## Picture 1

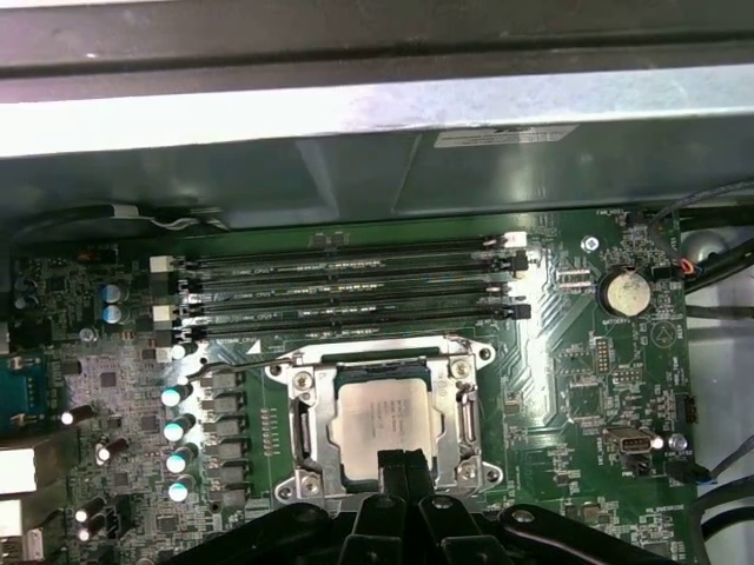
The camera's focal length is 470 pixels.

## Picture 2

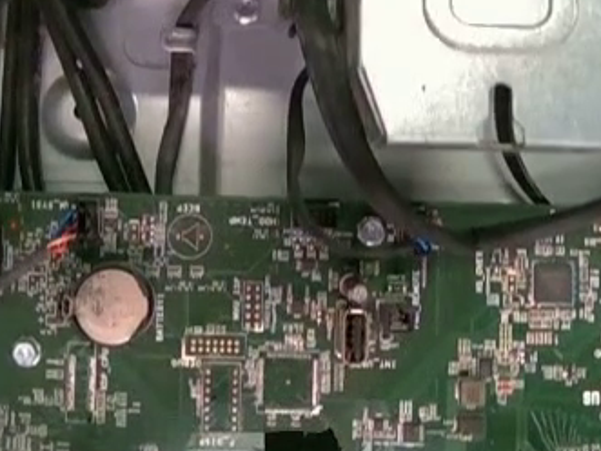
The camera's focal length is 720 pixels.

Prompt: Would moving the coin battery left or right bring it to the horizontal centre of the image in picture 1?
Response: left

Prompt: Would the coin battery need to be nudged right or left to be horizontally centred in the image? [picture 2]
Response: right

